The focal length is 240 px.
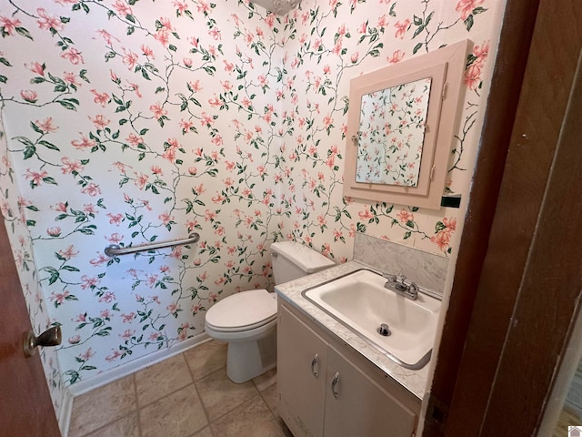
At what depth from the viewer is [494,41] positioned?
10.4 inches

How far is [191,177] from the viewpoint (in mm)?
1490

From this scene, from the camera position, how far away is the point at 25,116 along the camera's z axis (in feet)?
3.45

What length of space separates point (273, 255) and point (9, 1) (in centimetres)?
170

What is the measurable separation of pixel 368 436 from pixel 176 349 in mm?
1424

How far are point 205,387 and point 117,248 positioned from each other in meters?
0.97

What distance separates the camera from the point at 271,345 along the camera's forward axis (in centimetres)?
158

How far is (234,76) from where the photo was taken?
1518 millimetres

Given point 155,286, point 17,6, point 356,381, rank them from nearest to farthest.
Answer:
point 356,381, point 17,6, point 155,286

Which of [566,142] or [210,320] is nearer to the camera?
[566,142]

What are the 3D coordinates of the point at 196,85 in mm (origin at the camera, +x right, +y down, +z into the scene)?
(-560, -793, 1406)

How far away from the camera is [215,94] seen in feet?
4.85

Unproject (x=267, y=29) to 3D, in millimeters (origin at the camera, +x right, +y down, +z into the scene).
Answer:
(-156, -1272, 1593)

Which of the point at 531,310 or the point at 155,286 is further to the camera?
the point at 155,286

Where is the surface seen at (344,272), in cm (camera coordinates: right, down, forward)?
(27, 28, 121)

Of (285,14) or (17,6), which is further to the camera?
(285,14)

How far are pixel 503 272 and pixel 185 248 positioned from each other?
161 cm

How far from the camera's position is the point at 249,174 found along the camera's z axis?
1715mm

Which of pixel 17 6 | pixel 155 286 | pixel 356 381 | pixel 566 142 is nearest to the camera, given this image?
pixel 566 142

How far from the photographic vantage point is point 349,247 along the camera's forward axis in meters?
1.38

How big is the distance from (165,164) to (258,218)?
731mm

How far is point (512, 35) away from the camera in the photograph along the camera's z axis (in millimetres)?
242

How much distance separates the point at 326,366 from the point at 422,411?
1.85 ft
